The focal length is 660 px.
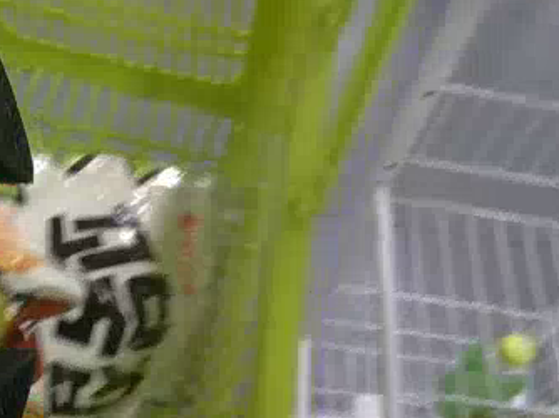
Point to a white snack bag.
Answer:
(114, 318)

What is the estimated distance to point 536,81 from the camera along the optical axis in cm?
175.5

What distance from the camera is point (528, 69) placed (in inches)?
69.78

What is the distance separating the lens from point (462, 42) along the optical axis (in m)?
0.426

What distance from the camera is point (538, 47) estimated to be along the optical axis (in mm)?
1828
